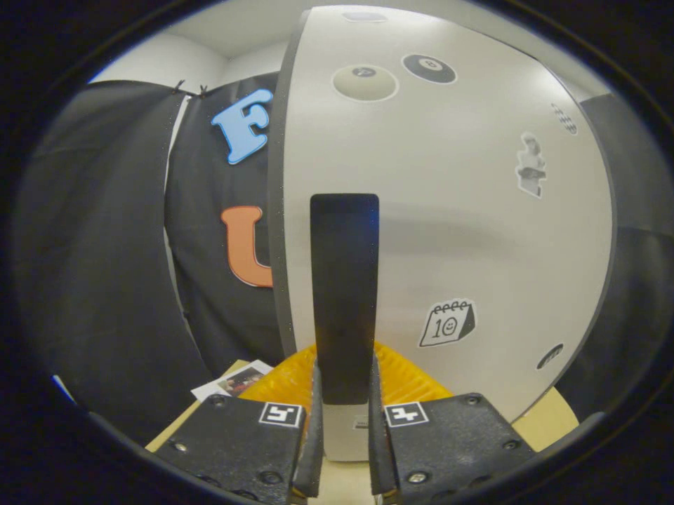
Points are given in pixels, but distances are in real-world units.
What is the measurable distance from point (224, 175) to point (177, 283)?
22.99 inches

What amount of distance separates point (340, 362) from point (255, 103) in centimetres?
111.6

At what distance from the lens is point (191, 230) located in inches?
31.35

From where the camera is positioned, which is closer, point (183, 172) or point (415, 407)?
point (415, 407)

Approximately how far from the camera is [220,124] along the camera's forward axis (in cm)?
76.8

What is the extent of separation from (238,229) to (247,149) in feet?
1.295

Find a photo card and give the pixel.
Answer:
[235, 379]

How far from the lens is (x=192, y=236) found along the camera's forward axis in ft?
2.619

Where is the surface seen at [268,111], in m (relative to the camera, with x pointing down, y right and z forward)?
(-0.695, -0.299, 0.755)

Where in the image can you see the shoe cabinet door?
[462,210]

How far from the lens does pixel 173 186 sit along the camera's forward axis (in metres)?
0.787

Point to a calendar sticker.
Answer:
(446,322)

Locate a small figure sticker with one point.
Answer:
(531, 167)

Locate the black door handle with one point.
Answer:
(344, 294)

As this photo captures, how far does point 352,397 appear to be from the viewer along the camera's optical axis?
11.2cm

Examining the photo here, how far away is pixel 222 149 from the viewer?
82.0 centimetres

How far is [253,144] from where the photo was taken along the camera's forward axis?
792 mm

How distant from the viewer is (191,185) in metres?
0.780

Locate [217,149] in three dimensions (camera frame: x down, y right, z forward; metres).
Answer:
(-0.545, -0.548, 0.825)

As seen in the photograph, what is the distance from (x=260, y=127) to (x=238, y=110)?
7.24 inches
